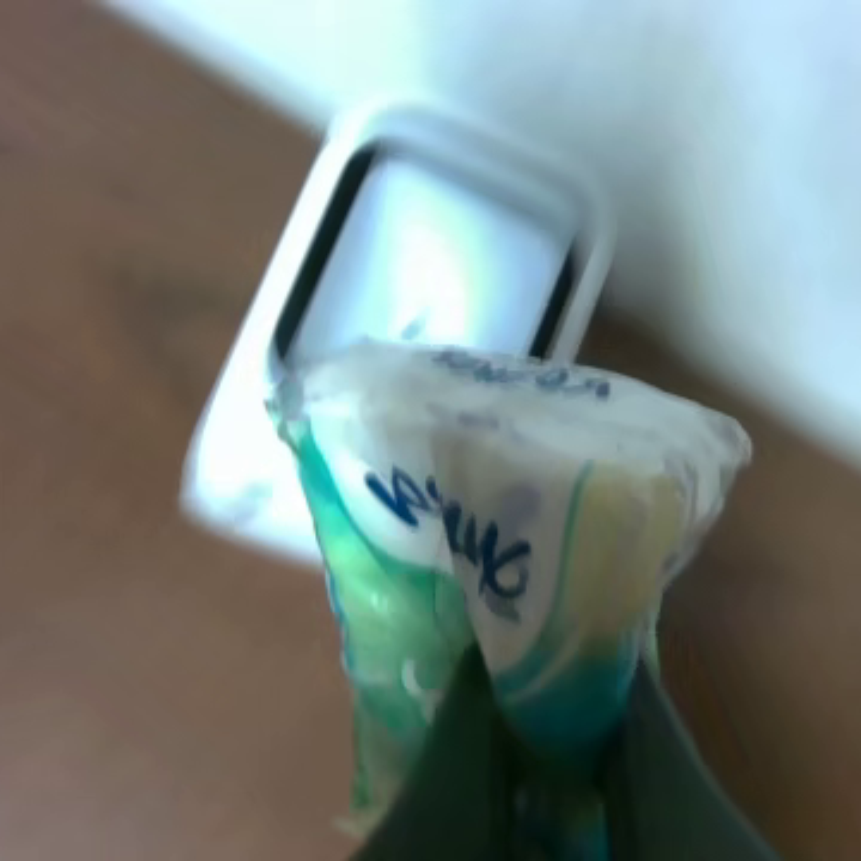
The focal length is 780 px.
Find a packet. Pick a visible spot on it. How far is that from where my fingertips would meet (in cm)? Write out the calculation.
Where the fingertips would meet: pixel (531, 712), depth: about 9.5 cm
Packet: pixel (517, 479), depth: about 7.7 cm
Forward = object depth - fingertip depth = 7.7 - 9.5 = -1.8 cm
Right of the fingertips: about -0.1 cm
Down from the fingertips: about -3.0 cm
Total distance = sqrt(forward^2 + right^2 + down^2) = sqrt((-1.8)^2 + (-0.1)^2 + (-3.0)^2) = 3.5 cm
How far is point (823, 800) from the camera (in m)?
0.31
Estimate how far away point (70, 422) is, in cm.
25.2
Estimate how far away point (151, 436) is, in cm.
26.0
